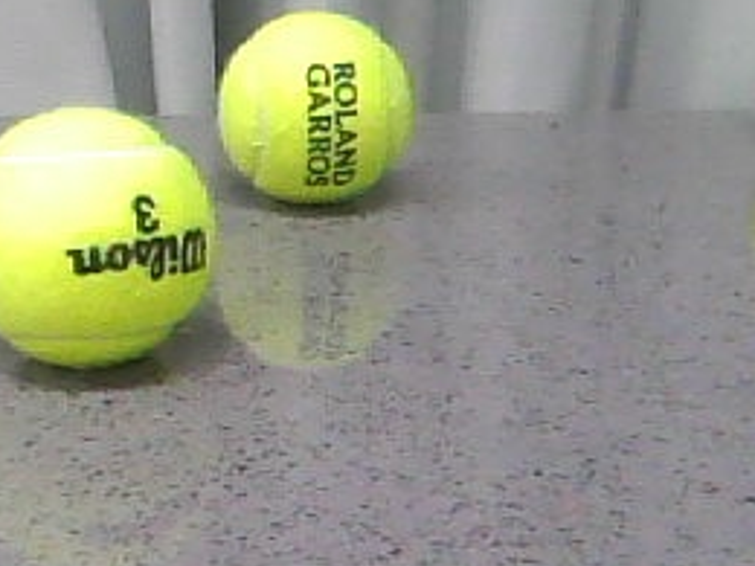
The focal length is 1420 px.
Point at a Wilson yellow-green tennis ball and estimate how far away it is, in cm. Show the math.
Pixel: (79, 210)
Edge pixels: (84, 108), (84, 367)
Size in the image = 367 - 108 = 259 px
True size: about 6.7 cm
Depth = focal length * true size / size in the image = 1420 * 6.7 / 259 = 36.7 cm
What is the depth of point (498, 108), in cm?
64.5
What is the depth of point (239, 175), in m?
0.554
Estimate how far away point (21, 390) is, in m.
0.373
